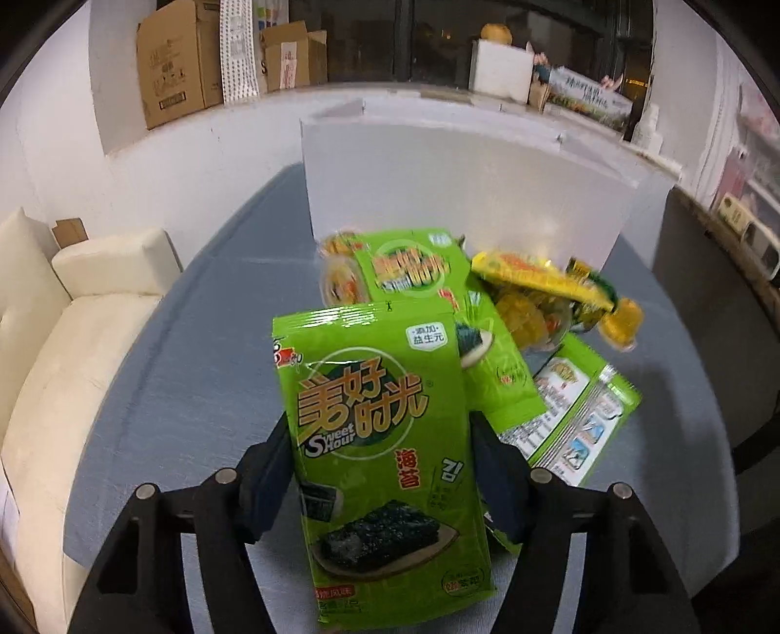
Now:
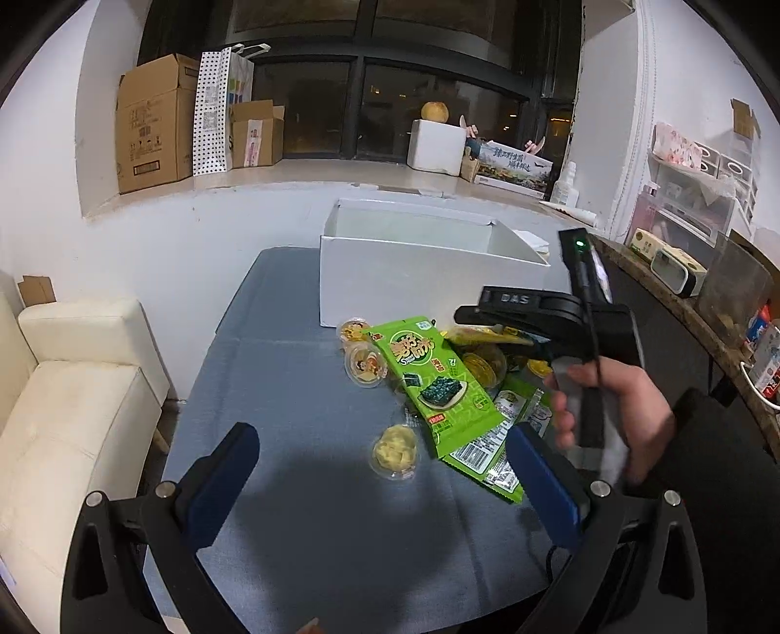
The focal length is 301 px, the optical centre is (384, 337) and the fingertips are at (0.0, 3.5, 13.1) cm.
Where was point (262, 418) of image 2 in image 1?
[209, 346]
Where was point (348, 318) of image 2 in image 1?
[342, 227]
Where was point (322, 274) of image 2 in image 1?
[309, 172]
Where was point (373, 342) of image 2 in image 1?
[352, 254]
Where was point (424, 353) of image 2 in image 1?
[429, 278]
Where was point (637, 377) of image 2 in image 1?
out of view
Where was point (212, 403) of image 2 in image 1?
[161, 329]
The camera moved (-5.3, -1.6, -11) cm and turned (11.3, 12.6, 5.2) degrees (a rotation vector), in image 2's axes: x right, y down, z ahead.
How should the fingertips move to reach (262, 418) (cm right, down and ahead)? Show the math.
Match in image 1: (209, 346)
Lens distortion: too large to triangulate
Estimated depth ≈ 25.6 cm
Right of the camera ≈ -11.4 cm
Down from the camera ≈ 7.5 cm
Offset = (right, down, depth) - fingertips = (-11.4, 7.5, 25.6) - (0.0, 3.5, 13.1) = (-11.4, 4.0, 12.5) cm
If I closed now, would that point be between the fingertips? no
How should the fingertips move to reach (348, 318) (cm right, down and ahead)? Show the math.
Match in image 1: (342, 227)
Lens distortion: small
Without the rotation = (342, 227) rotated by (-11.3, -12.6, -5.2) degrees = (268, 294)
Disparity in x = 268 - 348 = -80 px
Pixels from centre = 268 - 384 = -116 px
Depth = (focal length * move right - pixels from centre * move ahead) / disparity = (301 * (-5.3) - (-116) * (-11)) / (-80) = (-1595.3 - 1276) / (-80) = -2871.3 / (-80) = 35.9 cm
Right of the camera = (x - centre x) * depth / focal length = (348 - 384) * 35.9 / 301 = -4.3 cm
Down from the camera = (y - centre y) * depth / focal length = (318 - 337) * 35.9 / 301 = -2.3 cm
Offset = (right, down, depth) - fingertips = (-4.3, -2.3, 35.9) - (0.0, 3.5, 13.1) = (-4.3, -5.8, 22.8) cm
If I closed now, would that point be between the fingertips? no
